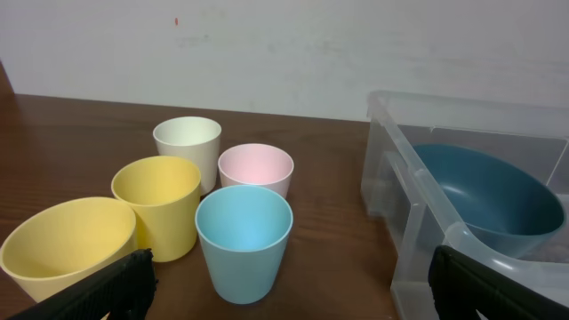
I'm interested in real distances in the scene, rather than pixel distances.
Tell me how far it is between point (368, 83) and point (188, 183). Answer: I get 40.6 cm.
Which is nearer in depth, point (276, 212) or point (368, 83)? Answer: Point (276, 212) is in front.
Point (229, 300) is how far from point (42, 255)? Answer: 15.3 cm
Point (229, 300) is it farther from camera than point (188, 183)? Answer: Nope
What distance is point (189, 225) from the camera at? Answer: About 28.1 cm from the camera.
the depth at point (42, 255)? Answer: 22.4 cm.
